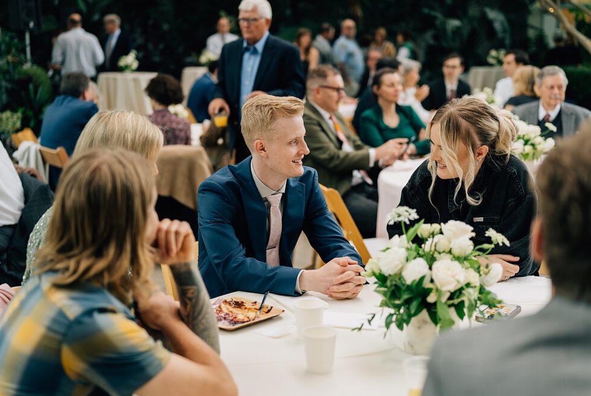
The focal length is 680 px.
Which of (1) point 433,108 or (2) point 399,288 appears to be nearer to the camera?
(2) point 399,288

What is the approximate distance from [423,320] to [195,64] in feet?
40.8

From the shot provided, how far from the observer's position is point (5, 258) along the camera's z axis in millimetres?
3077

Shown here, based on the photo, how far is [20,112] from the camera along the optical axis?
25.8 feet

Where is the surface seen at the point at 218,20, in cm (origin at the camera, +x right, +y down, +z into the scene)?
(-163, -377, 1432)

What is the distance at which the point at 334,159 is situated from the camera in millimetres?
4287

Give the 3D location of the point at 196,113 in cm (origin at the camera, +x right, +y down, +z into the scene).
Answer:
(-98, -84, 670)

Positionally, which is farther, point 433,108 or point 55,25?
point 55,25

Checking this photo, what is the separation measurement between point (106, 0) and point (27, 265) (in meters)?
12.1

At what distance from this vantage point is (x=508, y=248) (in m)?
2.32

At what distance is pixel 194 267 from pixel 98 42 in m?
11.8

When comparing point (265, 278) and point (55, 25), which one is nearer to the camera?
point (265, 278)

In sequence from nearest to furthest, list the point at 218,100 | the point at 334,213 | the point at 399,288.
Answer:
the point at 399,288
the point at 334,213
the point at 218,100

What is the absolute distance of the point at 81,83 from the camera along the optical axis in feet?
16.9

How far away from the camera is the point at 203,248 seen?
93.9 inches

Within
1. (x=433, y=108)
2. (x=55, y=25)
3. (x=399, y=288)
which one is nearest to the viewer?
(x=399, y=288)

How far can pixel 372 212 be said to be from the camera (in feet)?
13.9

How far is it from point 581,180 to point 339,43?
11.1 meters

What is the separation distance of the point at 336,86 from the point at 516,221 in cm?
232

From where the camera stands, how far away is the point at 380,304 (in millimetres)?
1620

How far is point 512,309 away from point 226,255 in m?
0.90

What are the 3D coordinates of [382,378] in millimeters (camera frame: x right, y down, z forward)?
(196, 407, 1523)

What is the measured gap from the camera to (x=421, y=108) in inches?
309
